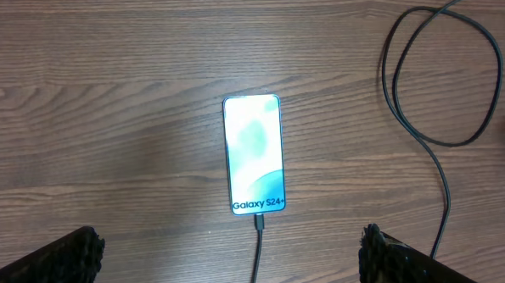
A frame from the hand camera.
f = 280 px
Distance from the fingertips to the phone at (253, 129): 278 millimeters.
